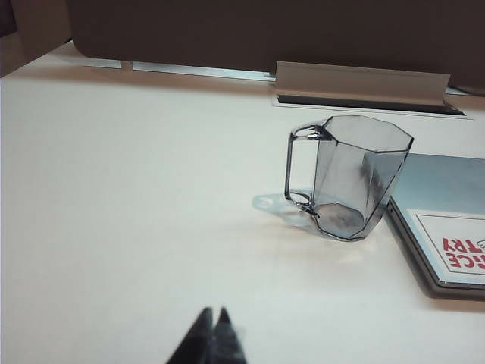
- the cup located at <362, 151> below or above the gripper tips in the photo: above
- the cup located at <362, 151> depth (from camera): 11 in
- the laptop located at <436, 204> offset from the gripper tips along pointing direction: 10 in
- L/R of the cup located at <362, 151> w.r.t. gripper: right
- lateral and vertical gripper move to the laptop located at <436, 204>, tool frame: right 8 in and down 5 in
